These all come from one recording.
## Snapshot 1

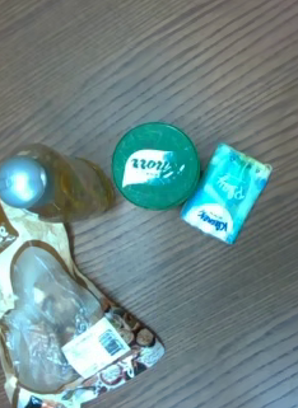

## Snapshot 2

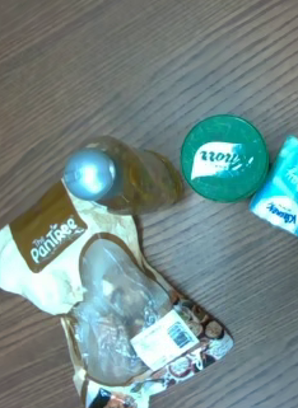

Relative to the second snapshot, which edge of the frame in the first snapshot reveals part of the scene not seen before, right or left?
Right.
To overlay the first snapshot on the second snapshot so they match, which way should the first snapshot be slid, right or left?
Right.
